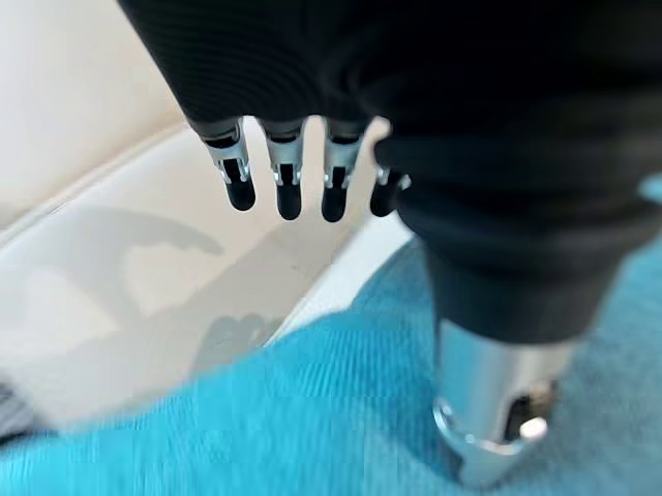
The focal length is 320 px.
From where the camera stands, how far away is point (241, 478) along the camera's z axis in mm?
86

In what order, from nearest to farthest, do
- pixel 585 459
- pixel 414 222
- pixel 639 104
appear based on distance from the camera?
pixel 639 104
pixel 414 222
pixel 585 459

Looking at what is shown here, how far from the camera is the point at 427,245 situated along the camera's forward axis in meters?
0.063

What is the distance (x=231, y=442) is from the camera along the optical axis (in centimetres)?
9.2

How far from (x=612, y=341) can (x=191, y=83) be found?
14.4 cm

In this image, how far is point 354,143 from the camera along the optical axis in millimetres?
150

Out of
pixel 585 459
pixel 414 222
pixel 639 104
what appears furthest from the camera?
pixel 585 459

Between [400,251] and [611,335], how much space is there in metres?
0.087

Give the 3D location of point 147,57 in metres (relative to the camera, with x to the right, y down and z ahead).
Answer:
(-0.143, -0.157, 0.243)

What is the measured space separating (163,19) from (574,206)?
78mm

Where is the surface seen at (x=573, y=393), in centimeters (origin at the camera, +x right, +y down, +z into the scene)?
(7.5, 4.0, 10.3)

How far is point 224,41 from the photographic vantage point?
0.209 feet

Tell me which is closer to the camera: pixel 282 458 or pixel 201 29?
pixel 201 29

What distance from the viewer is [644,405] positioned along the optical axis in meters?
0.093

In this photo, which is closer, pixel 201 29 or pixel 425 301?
pixel 201 29

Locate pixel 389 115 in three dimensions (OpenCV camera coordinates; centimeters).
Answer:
(0.9, -2.7, 5.8)

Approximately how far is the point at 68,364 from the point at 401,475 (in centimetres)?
20.8

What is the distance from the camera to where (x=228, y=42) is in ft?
0.209

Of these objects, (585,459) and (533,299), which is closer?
(533,299)

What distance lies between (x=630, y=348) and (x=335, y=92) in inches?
4.60

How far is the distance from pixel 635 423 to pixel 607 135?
92 millimetres

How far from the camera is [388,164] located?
0.212 ft

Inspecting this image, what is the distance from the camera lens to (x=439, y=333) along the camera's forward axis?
0.072m
